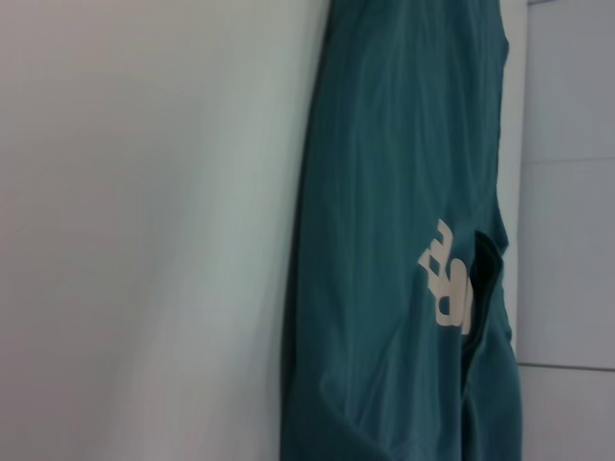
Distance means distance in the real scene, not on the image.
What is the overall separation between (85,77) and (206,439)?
9.2 centimetres

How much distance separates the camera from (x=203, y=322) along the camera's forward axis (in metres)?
0.15

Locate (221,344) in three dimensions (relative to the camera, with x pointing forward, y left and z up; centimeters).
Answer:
(15.6, 2.1, -2.9)

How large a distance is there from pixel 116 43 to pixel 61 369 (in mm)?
65

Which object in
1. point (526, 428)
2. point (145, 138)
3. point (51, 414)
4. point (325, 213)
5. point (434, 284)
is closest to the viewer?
point (51, 414)

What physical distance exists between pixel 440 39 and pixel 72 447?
34.8 cm

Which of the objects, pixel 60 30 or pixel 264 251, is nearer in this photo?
pixel 60 30

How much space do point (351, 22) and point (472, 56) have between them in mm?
282

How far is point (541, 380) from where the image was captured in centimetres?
92.9

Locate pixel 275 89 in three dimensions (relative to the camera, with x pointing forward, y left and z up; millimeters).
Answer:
(182, 8, 45)

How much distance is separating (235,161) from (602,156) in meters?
1.05

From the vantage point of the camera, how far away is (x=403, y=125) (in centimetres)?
28.9

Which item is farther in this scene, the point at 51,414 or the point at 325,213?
the point at 325,213

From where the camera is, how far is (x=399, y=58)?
0.28 m

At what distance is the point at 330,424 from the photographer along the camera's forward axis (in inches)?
7.33

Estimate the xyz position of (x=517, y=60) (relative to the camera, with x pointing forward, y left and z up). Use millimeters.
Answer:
(1001, -366, 295)

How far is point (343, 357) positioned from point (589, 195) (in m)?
0.96

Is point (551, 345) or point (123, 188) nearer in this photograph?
point (123, 188)

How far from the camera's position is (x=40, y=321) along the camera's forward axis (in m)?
0.10

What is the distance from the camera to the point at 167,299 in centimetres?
13.5

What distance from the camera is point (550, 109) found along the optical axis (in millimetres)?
1131

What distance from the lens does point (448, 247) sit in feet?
1.28

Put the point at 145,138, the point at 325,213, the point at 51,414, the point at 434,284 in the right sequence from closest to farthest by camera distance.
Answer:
1. the point at 51,414
2. the point at 145,138
3. the point at 325,213
4. the point at 434,284
